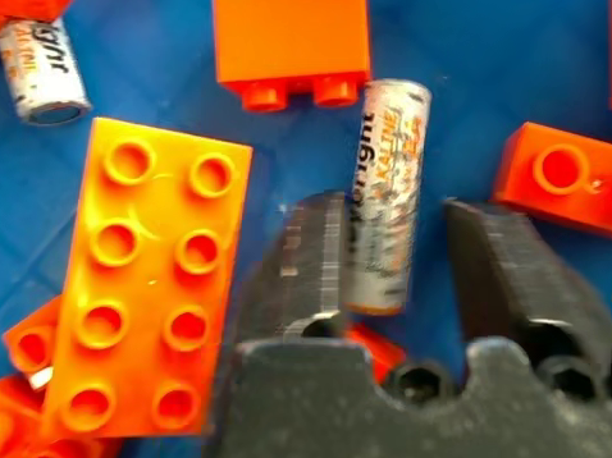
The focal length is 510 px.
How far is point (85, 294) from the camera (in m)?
0.09
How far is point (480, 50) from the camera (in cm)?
11.8
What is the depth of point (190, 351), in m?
0.09
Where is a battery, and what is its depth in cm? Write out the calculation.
Location: (397, 104)
Edges: (371, 314), (399, 80)
Apparent span = sqrt((399 - 371)^2 + (314 - 80)^2) = 236 px
Real span ≈ 4.9 cm
Depth = focal length * real span / apparent span = 510 * 4.9 / 236 = 10.6 cm
